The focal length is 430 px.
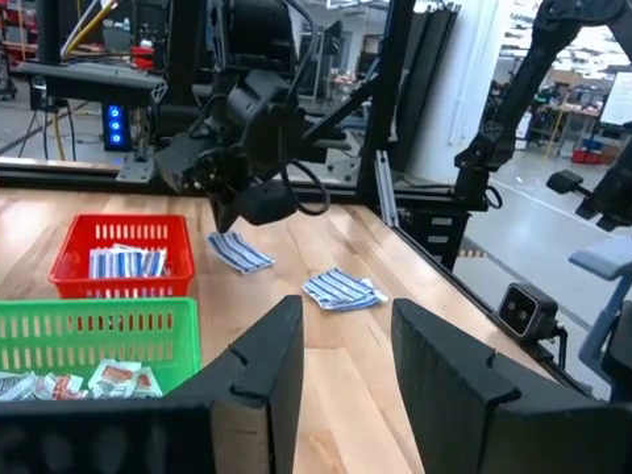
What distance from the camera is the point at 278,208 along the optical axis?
44.9 cm

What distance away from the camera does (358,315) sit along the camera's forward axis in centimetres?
45.5

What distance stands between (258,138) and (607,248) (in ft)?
2.616

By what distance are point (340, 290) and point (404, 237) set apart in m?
0.213

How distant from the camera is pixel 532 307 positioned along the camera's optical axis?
0.415m

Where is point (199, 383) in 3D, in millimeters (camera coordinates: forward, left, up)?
(63, 17, -22)

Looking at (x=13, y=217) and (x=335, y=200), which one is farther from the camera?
(x=335, y=200)

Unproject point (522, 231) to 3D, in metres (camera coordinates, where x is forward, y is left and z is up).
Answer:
(2.789, -1.349, 0.038)

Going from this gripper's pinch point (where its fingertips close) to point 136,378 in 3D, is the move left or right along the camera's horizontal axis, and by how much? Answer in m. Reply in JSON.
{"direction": "left", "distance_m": 0.141}

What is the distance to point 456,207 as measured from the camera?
82.2 cm

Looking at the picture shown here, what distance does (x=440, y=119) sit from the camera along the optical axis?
3317 mm

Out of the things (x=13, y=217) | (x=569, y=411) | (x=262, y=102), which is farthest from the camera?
(x=13, y=217)

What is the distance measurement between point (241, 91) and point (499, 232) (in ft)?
8.713

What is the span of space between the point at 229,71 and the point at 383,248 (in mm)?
338

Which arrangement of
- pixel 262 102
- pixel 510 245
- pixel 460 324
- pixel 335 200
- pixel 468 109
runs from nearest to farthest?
1. pixel 262 102
2. pixel 460 324
3. pixel 335 200
4. pixel 510 245
5. pixel 468 109

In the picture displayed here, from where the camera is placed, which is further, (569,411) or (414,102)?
(414,102)

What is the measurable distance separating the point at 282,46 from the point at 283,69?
19 mm

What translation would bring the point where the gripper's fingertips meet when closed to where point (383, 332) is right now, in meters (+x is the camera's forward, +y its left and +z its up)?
(0.320, -0.059, -0.076)

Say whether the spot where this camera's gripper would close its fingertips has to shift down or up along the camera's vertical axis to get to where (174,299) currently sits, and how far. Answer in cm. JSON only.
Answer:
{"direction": "down", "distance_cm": 2.8}

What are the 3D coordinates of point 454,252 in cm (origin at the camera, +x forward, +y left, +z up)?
(85.2, -27.7, -3.0)

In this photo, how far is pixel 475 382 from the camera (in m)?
0.065

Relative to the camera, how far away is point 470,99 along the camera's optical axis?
10.303 ft

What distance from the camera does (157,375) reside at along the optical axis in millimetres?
324

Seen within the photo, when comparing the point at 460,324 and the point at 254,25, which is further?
the point at 460,324

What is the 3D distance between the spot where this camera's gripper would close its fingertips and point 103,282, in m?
0.300

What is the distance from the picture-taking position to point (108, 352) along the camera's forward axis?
0.317 meters

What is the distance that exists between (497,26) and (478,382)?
345.9cm
